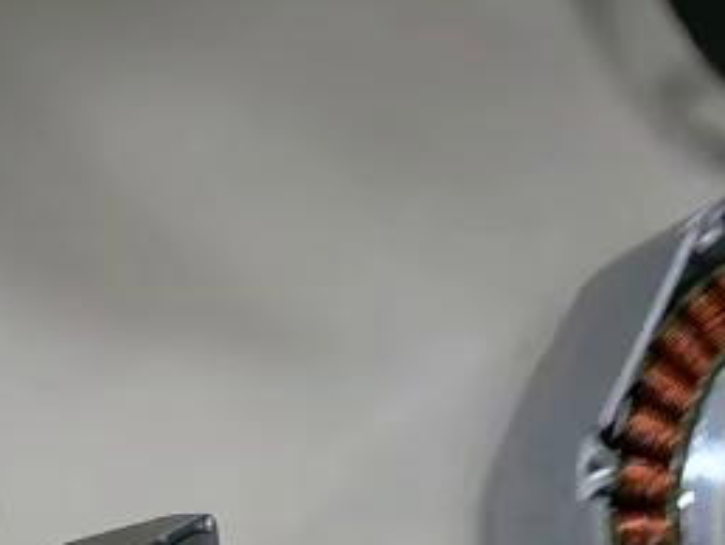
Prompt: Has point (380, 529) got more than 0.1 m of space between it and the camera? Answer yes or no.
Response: Yes.

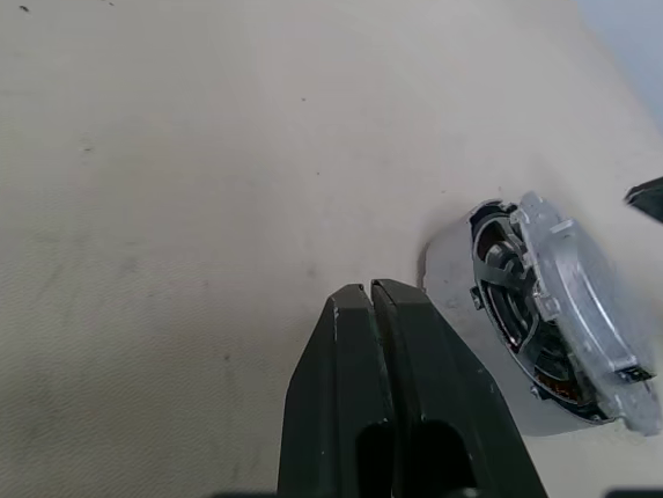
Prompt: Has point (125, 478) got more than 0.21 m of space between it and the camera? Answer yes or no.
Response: No.

